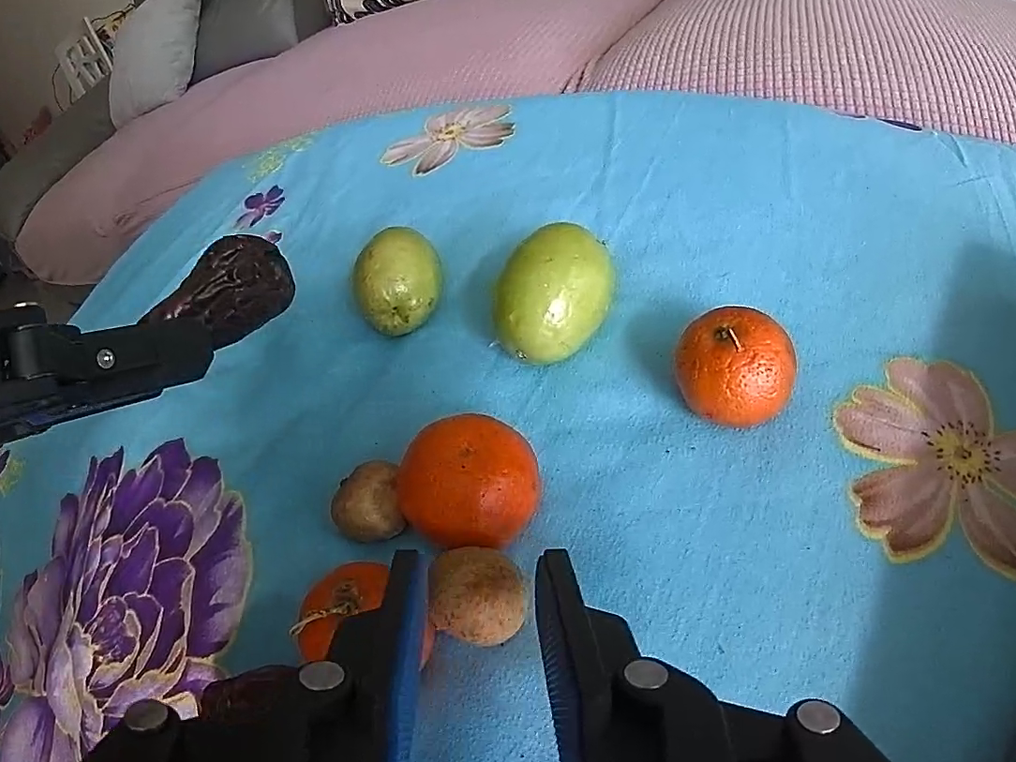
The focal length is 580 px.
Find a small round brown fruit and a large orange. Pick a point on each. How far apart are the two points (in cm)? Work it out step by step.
Small round brown fruit: pixel (475, 602), depth ≈ 13.0 cm
Large orange: pixel (470, 475), depth ≈ 14.5 cm
Difference across the image ≈ 2.9 cm
Depth difference = 14.5 - 13.0 = 1.5 cm
Straight-line distance = √(difference across the image² + depth difference²) = √(2.9² + 1.5²) = 3.3 cm
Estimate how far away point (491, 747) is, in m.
0.122
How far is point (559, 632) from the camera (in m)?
0.089
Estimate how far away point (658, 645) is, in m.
0.125
